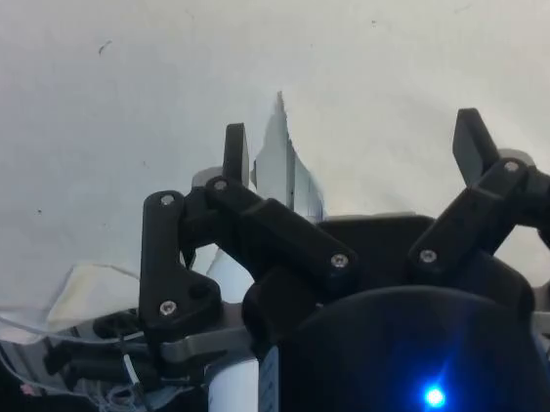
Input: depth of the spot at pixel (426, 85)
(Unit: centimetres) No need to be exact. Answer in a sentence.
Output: The distance between the lens and the spot at pixel (426, 85) is 55 cm.
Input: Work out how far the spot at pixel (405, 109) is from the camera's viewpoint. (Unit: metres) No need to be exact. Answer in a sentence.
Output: Measured from the camera, the spot at pixel (405, 109) is 0.56 m away.
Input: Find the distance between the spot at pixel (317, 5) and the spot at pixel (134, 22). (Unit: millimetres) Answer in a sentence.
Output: A straight line from the spot at pixel (317, 5) to the spot at pixel (134, 22) would be 149 mm long.
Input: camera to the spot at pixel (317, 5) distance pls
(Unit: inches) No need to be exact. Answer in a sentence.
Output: Measured from the camera, the spot at pixel (317, 5) is 19 in away.
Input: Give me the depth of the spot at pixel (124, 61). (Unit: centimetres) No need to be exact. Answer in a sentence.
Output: Measured from the camera, the spot at pixel (124, 61) is 51 cm away.
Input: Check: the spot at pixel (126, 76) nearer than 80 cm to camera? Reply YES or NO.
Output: YES
